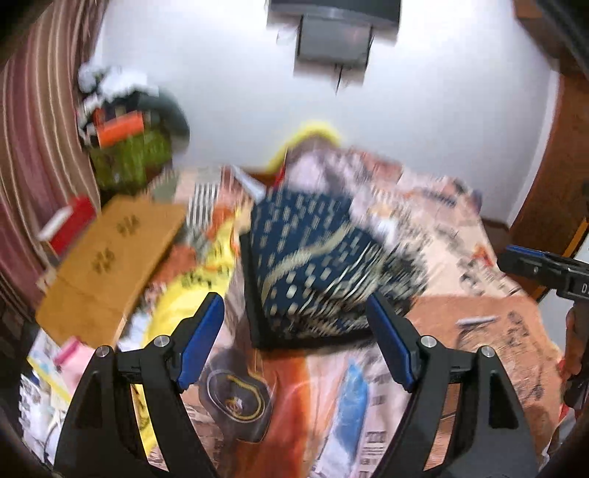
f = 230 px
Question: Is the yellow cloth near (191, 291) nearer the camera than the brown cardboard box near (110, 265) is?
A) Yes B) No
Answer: A

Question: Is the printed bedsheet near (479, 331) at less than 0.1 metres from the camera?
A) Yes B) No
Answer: B

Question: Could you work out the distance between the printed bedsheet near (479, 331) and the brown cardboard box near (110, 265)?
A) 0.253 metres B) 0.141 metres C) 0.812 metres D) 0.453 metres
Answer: C

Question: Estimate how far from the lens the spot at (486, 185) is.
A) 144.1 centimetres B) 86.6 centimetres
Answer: A

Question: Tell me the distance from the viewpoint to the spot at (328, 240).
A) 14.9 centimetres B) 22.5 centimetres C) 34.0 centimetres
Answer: C

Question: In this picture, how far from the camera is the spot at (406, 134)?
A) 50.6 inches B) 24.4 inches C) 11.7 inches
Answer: A

